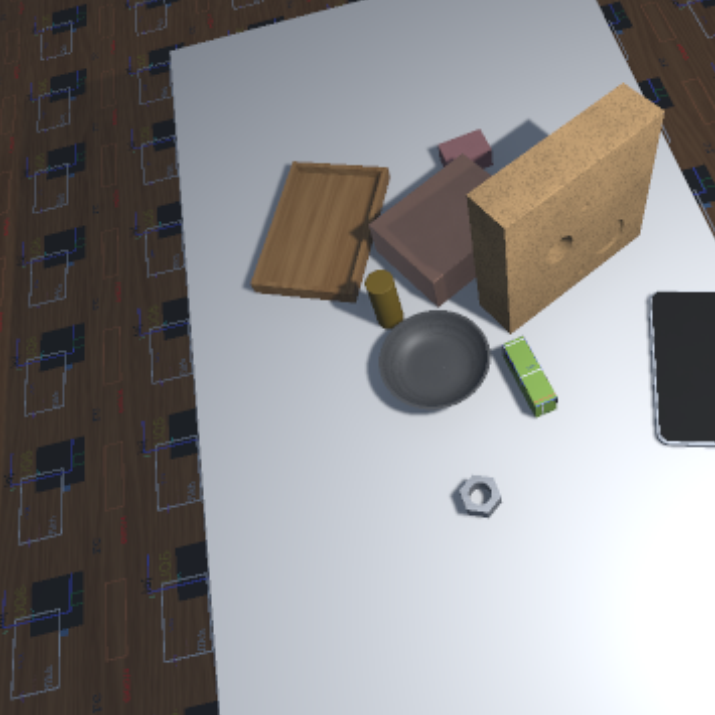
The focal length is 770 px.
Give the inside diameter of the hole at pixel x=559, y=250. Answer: around 3.2 cm
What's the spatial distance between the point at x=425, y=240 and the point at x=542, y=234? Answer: around 14.9 cm
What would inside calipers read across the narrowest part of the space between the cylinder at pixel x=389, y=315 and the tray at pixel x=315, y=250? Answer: around 2.9 cm
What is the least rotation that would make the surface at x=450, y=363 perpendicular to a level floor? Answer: around 90°
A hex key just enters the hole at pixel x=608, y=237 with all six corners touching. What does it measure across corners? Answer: around 4.1 cm
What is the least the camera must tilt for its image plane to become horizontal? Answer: around 31°
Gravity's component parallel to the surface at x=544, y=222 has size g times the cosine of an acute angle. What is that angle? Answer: around 0°
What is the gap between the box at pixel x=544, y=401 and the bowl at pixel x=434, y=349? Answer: around 1.2 cm
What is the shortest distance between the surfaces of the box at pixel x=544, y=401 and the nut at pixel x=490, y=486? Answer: around 7.4 cm
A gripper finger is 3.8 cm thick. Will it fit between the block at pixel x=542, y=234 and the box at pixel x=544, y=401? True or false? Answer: false
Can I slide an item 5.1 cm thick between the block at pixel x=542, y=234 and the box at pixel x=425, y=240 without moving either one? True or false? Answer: false
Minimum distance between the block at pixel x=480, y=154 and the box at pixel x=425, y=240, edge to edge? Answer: around 0.9 cm
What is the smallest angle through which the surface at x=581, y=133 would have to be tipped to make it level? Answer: around 0°
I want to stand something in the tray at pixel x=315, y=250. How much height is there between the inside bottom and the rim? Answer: around 1.1 cm
